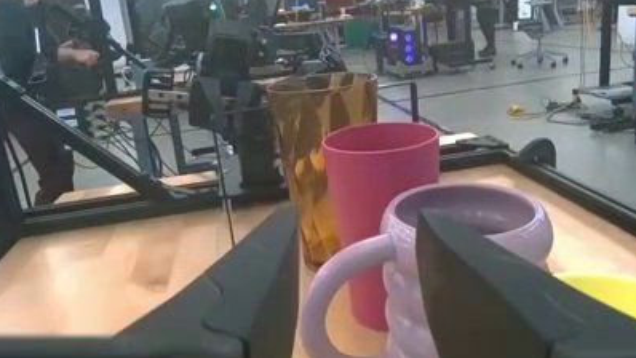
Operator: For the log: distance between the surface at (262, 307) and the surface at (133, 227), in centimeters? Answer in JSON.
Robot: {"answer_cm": 69.8}
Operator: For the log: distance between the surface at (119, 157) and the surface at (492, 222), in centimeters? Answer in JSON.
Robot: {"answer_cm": 58.2}
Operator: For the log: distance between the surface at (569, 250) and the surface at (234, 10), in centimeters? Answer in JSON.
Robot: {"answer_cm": 46.7}
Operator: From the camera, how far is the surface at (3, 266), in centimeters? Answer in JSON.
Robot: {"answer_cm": 65.4}
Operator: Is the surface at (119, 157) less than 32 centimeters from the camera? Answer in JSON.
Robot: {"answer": false}
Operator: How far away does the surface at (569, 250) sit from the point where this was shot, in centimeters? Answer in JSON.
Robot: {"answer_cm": 54.1}
